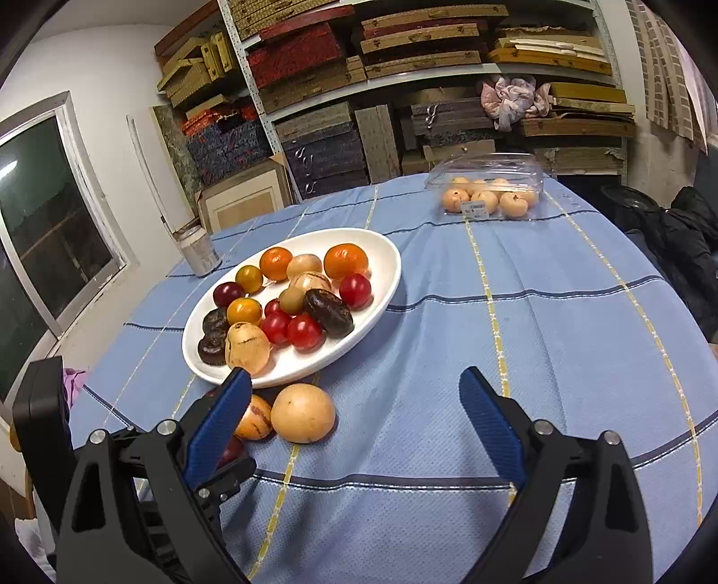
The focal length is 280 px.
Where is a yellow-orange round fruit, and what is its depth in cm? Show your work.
Pixel: (275, 260)
Endpoints: (270, 279), (279, 247)
Size in pixels = sqrt((279 - 270)^2 + (279 - 247)^2) = 33 px
Actual size ≈ 4.3 cm
Depth = focal length * actual size / size in pixels = 280 * 4.3 / 33 = 36.5 cm
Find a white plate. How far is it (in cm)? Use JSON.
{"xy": [285, 357], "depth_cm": 24.1}
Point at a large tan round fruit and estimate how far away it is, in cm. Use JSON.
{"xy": [303, 412], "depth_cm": 16.9}
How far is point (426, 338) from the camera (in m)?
0.22
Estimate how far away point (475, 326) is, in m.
0.22
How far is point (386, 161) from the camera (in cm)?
124.0
